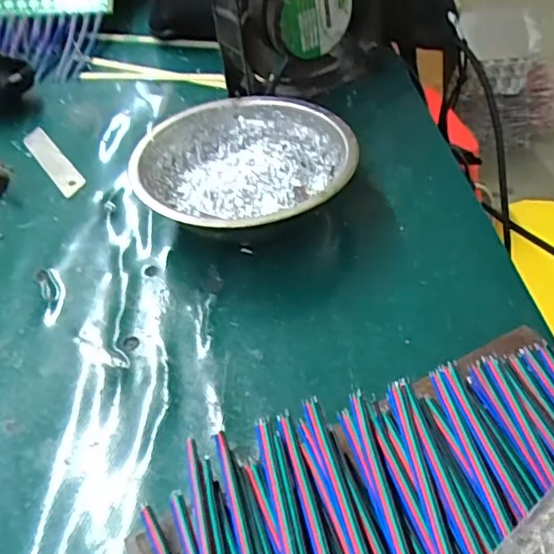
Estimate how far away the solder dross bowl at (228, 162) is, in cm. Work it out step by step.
Edges: (127, 174), (358, 151)
Actual span ≈ 14.1 cm
Span in the image = √((358 - 127)² + (174 - 151)²) = 232 px
Focal length ≈ 590 px
Depth = focal length × actual span / span in the image = 590 × 14.1 / 232 = 35.9 cm
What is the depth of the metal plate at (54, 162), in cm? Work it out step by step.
Edges: (30, 132), (77, 191)
Actual span ≈ 5.5 cm
Span in the image = √((77 - 30)² + (191 - 132)²) = 75 px
Depth = focal length × actual span / span in the image = 590 × 5.5 / 75 = 43.3 cm
